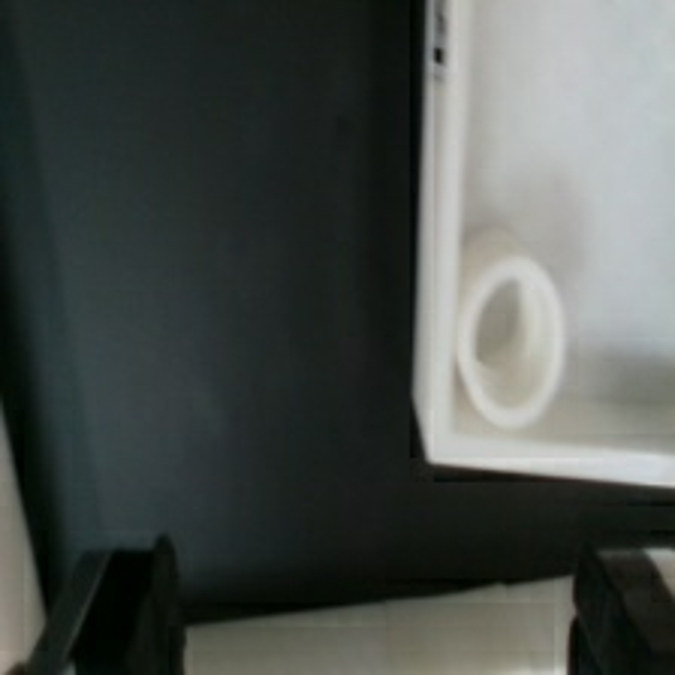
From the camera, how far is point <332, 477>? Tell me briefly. Relative to the camera, point <332, 477> sits at a depth of 7.9 in.
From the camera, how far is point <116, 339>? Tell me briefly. Relative to the camera, point <116, 339> sits at a depth of 7.4 in.
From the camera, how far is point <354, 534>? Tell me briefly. Relative to the camera, point <354, 534> sits at a depth of 8.1 in.
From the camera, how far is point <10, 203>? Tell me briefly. Relative to the camera, point <10, 203> sits at a depth of 7.0 in.
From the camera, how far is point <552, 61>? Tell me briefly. Relative to the camera, point <552, 61> sits at a depth of 6.5 in.
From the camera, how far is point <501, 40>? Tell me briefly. Relative to the camera, point <501, 40> sits at a depth of 6.5 in.
